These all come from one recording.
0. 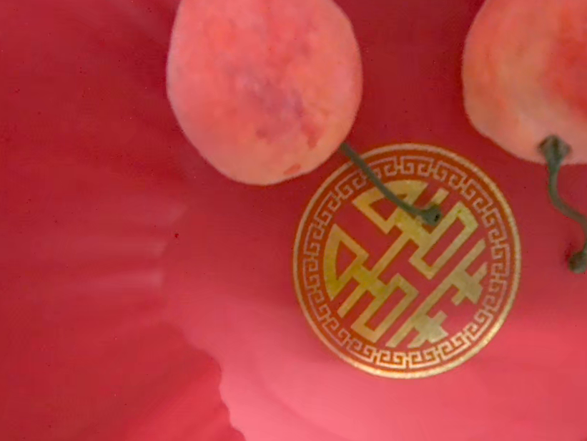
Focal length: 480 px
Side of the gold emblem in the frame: right.
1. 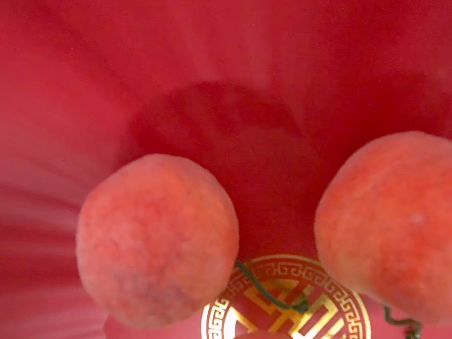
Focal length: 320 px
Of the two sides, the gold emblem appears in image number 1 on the right.
